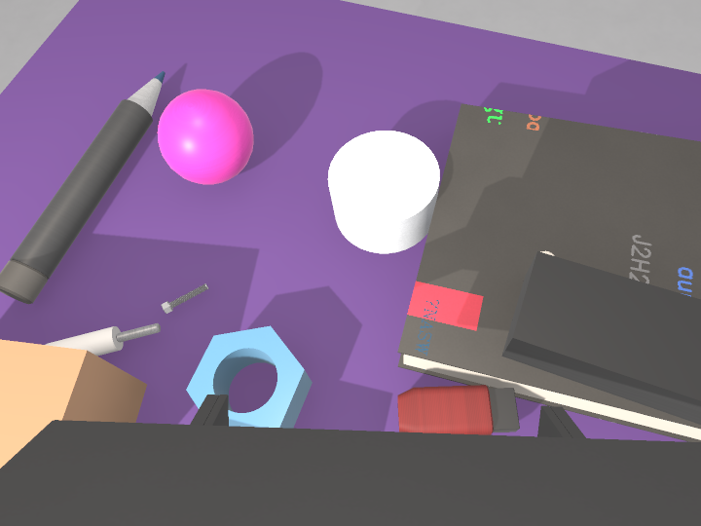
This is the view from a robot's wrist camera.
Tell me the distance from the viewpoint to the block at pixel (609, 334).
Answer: 175 millimeters
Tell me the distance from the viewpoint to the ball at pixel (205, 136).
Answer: 231 millimeters
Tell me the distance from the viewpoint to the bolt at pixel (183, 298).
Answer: 236 millimeters
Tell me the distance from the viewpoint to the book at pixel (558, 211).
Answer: 220 millimeters
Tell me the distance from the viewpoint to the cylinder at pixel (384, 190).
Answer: 224 millimeters
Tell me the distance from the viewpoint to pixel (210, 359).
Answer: 205 millimeters
